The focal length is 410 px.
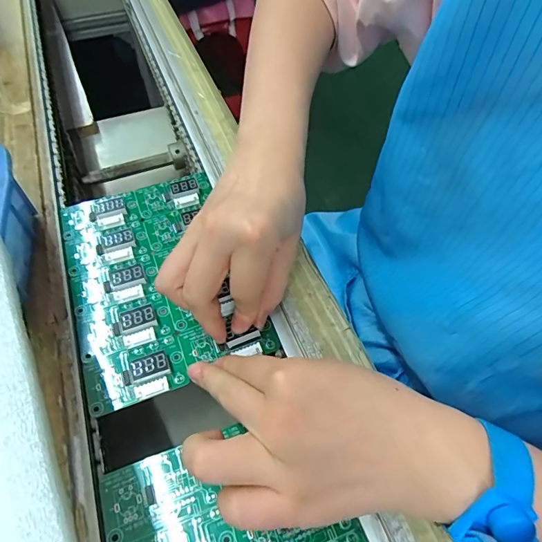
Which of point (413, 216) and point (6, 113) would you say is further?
point (6, 113)

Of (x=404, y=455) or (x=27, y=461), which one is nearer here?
(x=27, y=461)

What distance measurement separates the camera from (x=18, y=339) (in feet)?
0.61

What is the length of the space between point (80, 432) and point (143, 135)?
43.6 centimetres

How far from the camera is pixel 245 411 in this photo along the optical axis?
212 mm

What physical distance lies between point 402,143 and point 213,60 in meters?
1.18

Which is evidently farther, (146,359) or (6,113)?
(6,113)

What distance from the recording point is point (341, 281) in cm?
47.1

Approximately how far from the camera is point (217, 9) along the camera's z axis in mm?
1165

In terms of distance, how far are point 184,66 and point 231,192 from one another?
27.9 cm

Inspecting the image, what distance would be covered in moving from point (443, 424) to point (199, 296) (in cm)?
14.5

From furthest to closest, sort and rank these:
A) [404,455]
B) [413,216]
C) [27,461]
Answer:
[413,216], [404,455], [27,461]

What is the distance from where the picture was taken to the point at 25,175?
35.4 cm

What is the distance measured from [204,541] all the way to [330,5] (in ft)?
1.22

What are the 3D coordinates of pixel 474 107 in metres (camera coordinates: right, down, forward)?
(0.109, -0.087, 0.218)

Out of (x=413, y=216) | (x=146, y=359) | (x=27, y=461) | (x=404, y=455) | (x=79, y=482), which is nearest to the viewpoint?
(x=27, y=461)

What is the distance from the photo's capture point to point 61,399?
245 mm

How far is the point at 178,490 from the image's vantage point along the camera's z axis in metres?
0.23

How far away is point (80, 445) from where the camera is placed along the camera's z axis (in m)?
0.24

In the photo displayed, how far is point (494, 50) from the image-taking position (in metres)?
0.19

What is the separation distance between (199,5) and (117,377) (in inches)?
47.31

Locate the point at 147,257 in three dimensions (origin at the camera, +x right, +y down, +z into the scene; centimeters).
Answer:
(-9.7, -1.1, 31.9)

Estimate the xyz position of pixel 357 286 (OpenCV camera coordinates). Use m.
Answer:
(0.091, 0.016, 0.431)
